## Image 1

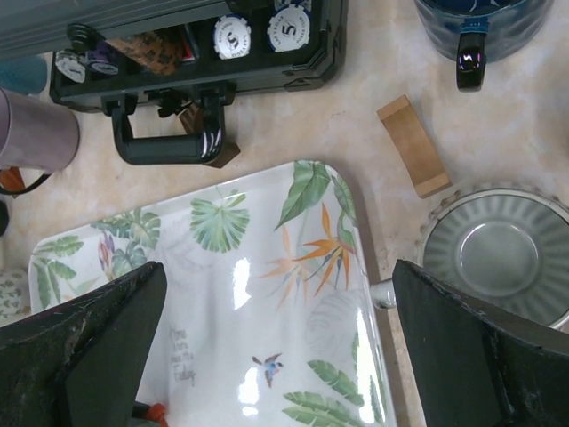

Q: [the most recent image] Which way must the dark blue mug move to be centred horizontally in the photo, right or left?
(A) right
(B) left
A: (B) left
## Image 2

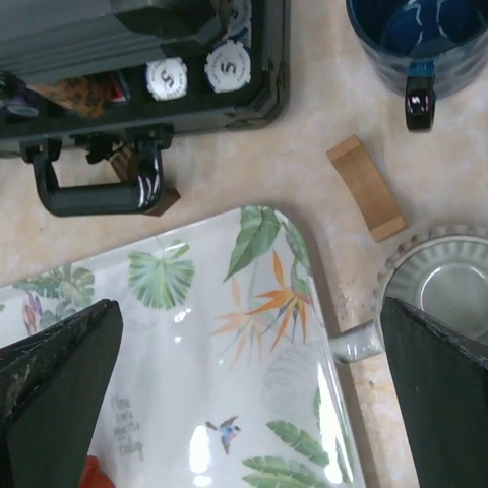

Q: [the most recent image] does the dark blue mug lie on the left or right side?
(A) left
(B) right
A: (B) right
